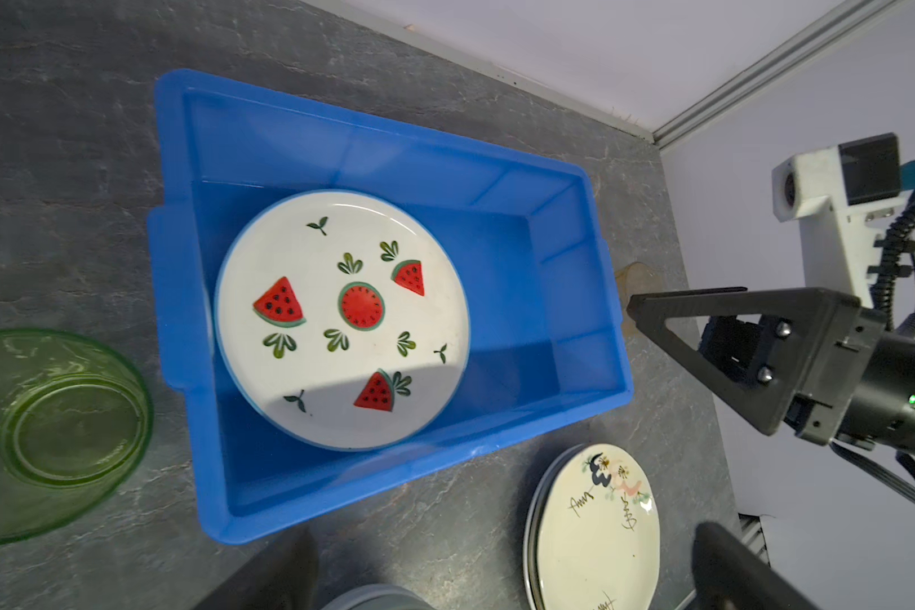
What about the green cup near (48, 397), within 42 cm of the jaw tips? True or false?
true
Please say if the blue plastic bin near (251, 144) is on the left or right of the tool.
My answer: left.
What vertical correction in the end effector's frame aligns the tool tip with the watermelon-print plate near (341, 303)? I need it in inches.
Move the gripper 1.4 in down.
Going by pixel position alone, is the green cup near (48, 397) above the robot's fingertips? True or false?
True.
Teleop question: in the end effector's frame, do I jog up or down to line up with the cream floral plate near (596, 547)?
The gripper should go down.
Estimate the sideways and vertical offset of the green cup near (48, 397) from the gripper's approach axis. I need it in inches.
The gripper should go 10.3 in left and 1.8 in down.
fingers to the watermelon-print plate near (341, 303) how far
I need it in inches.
Around 10.6 in, I'd say.
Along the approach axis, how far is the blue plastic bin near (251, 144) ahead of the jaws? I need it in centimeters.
About 23.0 cm.
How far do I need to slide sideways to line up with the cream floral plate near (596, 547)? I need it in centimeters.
It comes to 11.8 cm right.
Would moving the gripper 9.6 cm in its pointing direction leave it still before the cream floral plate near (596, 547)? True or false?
true
